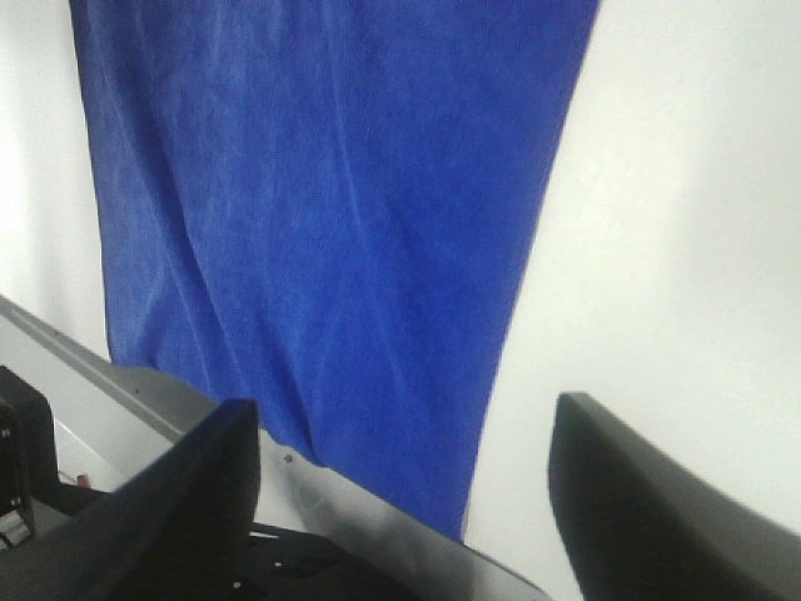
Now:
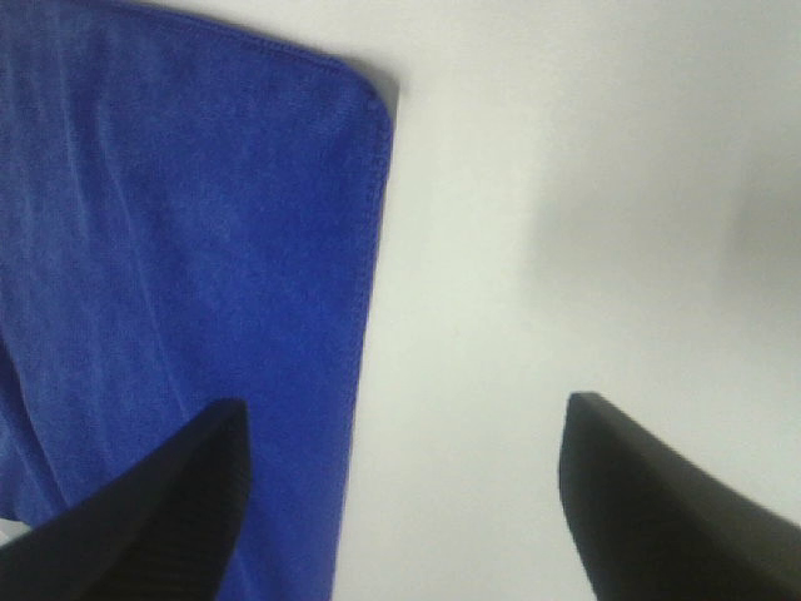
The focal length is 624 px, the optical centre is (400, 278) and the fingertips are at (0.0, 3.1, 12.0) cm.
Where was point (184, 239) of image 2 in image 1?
[384, 25]
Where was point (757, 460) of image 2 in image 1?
out of view
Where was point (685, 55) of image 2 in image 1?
out of view
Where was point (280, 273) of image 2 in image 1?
[485, 46]
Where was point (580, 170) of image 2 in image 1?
out of view
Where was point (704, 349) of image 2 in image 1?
out of view
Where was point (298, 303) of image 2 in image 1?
[500, 77]
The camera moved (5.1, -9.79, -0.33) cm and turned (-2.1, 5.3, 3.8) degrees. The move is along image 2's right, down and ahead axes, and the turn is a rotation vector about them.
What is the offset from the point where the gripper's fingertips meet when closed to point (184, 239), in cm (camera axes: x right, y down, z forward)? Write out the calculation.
In image 1: (384, 25)
Lens distortion: small
Corrected for the turn = (384, 25) rotated by (2.1, -5.3, -3.8) degrees = (307, -1)
Parallax in y = -1 − 239 = -240 px
Pixels from centre = -1 − 278 = -279 px
Depth = (focal length × move down − pixels from centre × move ahead) ÷ parallax = (624 × (-9.79) − (-279) × (-0.33)) ÷ (-240) = (-6108.96 − 92.07) ÷ (-240) = -6201.03 ÷ (-240) = 25.8 cm
Right of the camera = (x − centre x) × depth ÷ focal length = (184 − 400) × 25.8 ÷ 624 = -8.9 cm
Down from the camera = (y − centre y) × depth ÷ focal length = (239 − 278) × 25.8 ÷ 624 = -1.6 cm
Offset = (right, down, depth) − fingertips = (-8.9, -1.6, 25.8) − (0.0, 3.1, 12.0) = (-8.9, -4.7, 13.8) cm
Is that point where the fingertips would close? no
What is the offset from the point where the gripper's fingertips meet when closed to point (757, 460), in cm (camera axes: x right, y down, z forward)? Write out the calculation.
In image 1: out of view, so can't triangulate
Depth by eye ≈ 18.5 cm
Right of the camera ≈ 10.4 cm
Down from the camera ≈ 5.3 cm
Offset = (right, down, depth) − fingertips = (10.4, 5.3, 18.5) − (0.0, 3.1, 12.0) = (10.4, 2.2, 6.5) cm
Is that point where the fingertips would close? no
